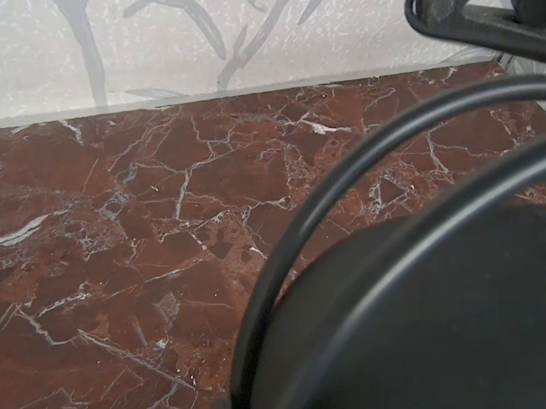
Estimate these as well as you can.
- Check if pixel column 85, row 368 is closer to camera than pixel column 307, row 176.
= Yes
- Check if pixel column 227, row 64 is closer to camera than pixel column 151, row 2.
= No
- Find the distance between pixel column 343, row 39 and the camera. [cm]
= 72.5
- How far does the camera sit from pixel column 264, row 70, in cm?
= 71.3
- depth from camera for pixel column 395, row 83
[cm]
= 75.5
